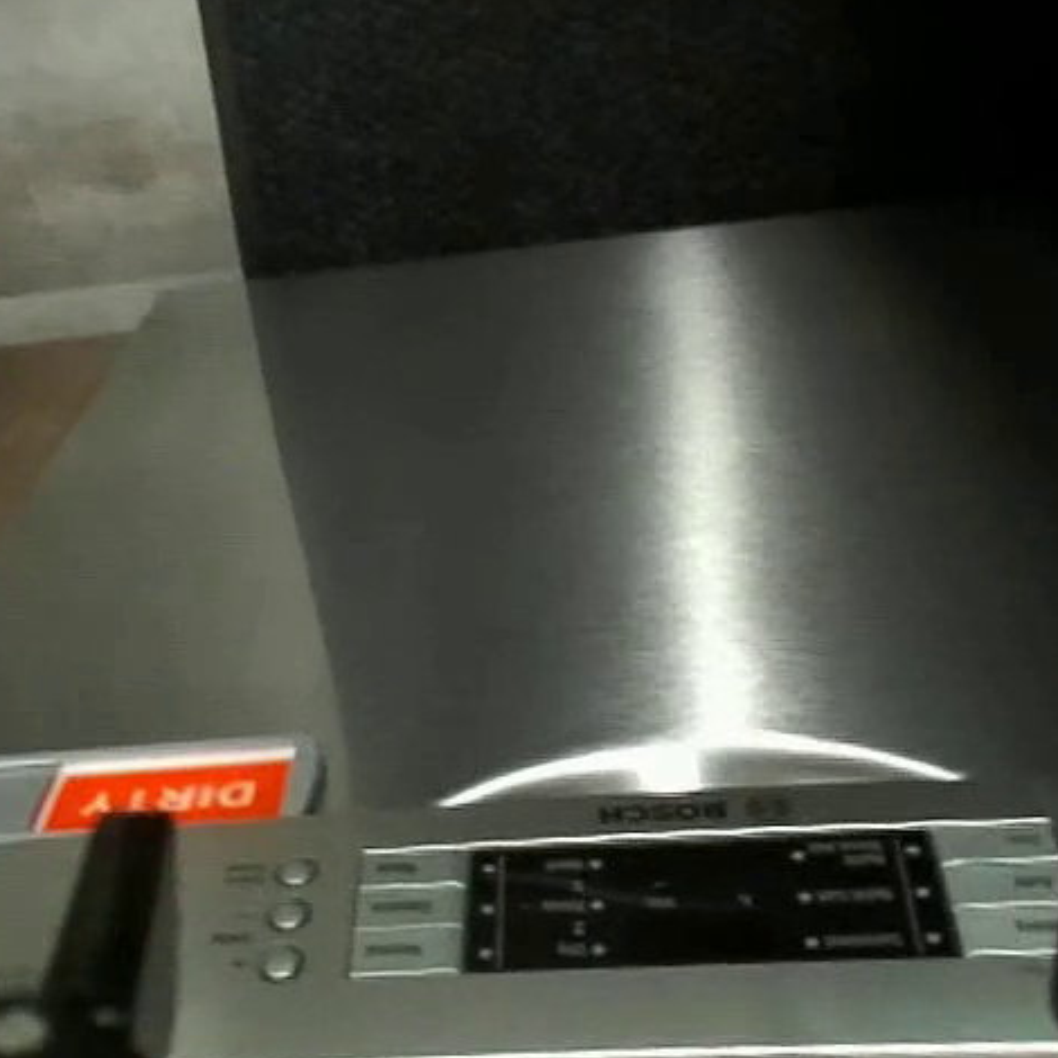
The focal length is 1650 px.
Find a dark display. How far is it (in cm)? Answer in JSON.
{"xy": [770, 899], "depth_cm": 42.2}
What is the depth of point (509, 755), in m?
0.52
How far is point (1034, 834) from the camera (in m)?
0.42
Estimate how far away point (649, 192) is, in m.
1.02
